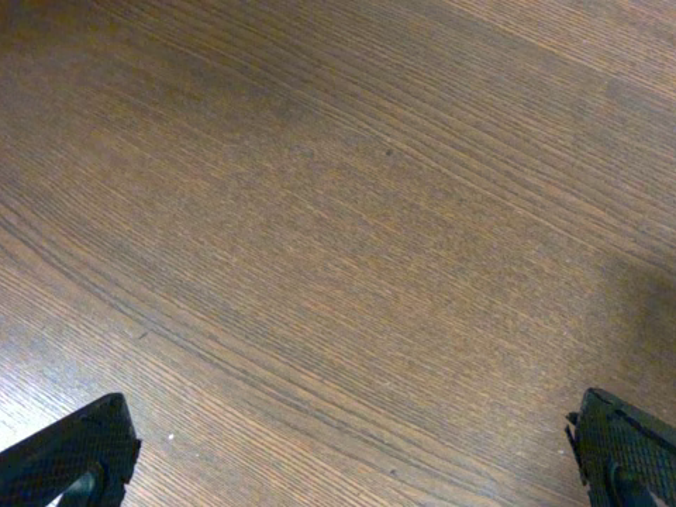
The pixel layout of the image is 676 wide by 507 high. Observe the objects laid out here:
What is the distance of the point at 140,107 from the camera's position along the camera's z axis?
301 mm

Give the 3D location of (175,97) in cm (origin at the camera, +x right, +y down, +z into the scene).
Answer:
(-10.5, -10.1, 30.0)

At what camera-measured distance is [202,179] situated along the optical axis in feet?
0.940

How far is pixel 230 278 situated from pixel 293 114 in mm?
109

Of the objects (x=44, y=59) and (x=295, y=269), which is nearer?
(x=295, y=269)

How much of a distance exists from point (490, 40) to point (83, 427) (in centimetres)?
29.9

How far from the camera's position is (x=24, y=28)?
12.71 inches

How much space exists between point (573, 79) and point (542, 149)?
5.2cm

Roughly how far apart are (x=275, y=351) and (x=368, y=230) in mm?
88

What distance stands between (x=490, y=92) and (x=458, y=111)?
24 mm

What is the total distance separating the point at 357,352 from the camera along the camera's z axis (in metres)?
0.256

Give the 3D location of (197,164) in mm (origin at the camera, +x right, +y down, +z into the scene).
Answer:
(-87, -56, 289)

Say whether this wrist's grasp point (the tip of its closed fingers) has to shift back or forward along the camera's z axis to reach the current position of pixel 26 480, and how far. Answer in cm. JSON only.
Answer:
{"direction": "back", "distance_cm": 2.8}

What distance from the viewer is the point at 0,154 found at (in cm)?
30.5

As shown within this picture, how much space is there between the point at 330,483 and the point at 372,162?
18.3 centimetres

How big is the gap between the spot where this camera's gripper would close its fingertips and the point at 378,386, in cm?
16.2

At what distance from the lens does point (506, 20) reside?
28.7 cm

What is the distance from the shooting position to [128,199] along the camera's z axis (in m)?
0.289

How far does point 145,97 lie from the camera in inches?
11.90

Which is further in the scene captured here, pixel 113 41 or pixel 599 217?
pixel 113 41

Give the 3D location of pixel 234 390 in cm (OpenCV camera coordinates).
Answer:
(-5.8, 7.7, 25.9)

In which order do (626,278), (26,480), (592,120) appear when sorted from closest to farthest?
(26,480)
(626,278)
(592,120)

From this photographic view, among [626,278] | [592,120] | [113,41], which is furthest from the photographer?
[113,41]

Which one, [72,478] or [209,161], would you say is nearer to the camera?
[72,478]

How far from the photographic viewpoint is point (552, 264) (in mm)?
254

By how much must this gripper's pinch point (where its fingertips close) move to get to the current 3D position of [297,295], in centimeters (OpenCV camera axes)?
(-2.6, -1.0, 17.1)

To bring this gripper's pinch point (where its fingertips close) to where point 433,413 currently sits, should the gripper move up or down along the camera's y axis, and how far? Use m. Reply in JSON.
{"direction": "down", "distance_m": 0.053}
